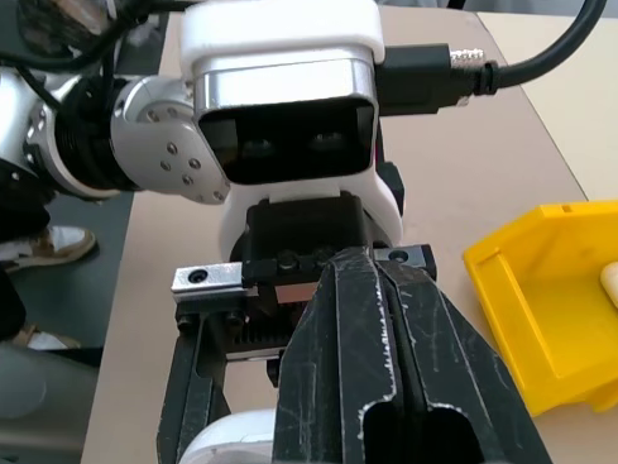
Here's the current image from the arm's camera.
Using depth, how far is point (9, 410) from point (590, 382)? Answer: 0.402 m
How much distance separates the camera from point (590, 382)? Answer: 0.247 m
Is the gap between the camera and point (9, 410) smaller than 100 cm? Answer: Yes
